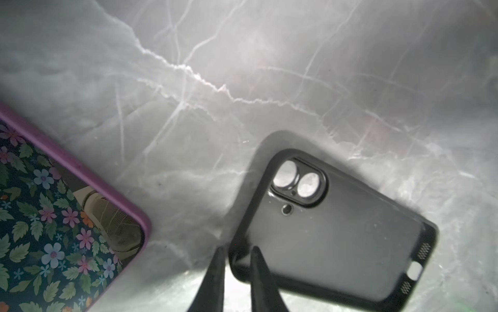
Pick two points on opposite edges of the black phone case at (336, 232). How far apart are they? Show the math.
Physical size ≈ 8.1 cm
Edge pixels: (306, 295), (362, 182)
Size in the image = √((362 - 306)² + (295 - 182)²) = 126 px
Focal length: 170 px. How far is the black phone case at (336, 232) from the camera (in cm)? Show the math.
Depth = focal length × physical size / size in the image = 170 × 8.1 / 126 = 10.9 cm
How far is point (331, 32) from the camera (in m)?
0.10
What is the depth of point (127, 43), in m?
0.07
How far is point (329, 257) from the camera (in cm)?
11.9
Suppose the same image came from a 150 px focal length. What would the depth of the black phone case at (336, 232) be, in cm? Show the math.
Depth = focal length × physical size / size in the image = 150 × 8.1 / 126 = 9.6 cm
